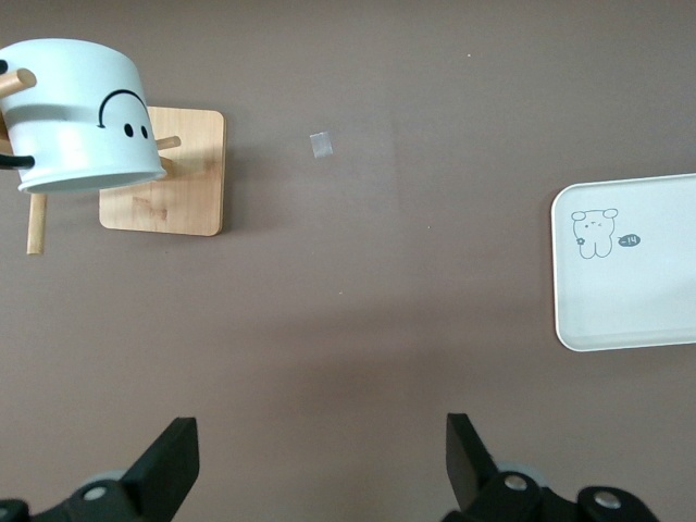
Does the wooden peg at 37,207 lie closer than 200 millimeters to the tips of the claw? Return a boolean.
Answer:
false
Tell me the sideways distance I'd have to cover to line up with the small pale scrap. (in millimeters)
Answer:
28 millimeters to the left
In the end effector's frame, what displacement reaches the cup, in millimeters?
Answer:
165 millimeters to the left, 141 millimeters up, 117 millimeters forward
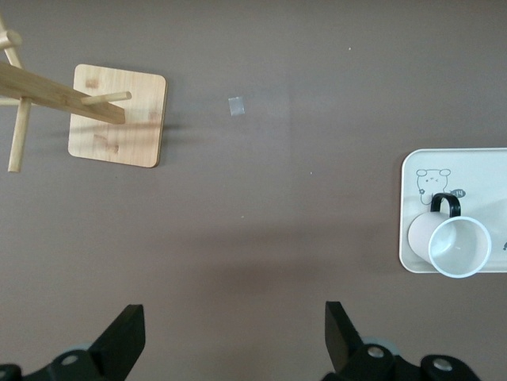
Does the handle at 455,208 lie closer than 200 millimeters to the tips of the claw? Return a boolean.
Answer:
false
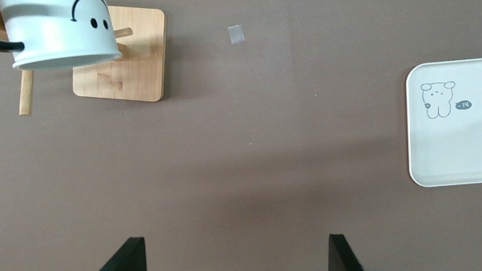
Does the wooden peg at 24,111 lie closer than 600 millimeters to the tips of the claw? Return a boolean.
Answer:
true
